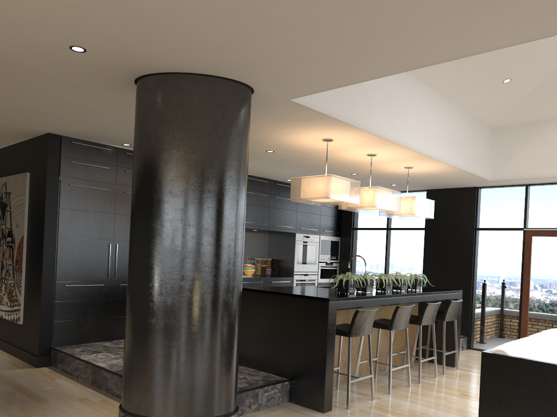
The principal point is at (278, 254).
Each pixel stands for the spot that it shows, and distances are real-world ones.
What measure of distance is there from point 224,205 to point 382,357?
12.1 ft

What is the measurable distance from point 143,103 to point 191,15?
111 centimetres

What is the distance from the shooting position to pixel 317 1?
94.6 inches

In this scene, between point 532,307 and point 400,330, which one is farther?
point 532,307

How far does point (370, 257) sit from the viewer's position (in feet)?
31.2

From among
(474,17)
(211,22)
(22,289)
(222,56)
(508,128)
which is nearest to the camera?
(474,17)

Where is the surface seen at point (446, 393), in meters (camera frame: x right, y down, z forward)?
(1.86, 1.54, 5.30)

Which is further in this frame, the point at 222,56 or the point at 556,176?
the point at 556,176

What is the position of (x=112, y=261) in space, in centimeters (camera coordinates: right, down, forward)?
(-213, 9, 618)

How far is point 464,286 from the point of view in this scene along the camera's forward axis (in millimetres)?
8113

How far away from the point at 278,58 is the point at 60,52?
1464 millimetres

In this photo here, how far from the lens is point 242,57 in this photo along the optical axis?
3.15 meters

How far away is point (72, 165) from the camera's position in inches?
226

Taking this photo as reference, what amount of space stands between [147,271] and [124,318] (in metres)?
3.10

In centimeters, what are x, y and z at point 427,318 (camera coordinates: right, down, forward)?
(180, 77, 580)

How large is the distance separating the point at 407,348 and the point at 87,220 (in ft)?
13.6

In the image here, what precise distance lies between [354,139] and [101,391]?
12.2 feet

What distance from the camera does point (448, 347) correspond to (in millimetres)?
6693

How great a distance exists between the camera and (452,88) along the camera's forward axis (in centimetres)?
591

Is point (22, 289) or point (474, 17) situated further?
point (22, 289)

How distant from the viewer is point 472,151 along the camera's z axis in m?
6.84

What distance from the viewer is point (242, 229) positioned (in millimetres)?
3703

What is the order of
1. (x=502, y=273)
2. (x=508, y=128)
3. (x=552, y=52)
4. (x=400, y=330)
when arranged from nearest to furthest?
(x=552, y=52) → (x=400, y=330) → (x=508, y=128) → (x=502, y=273)
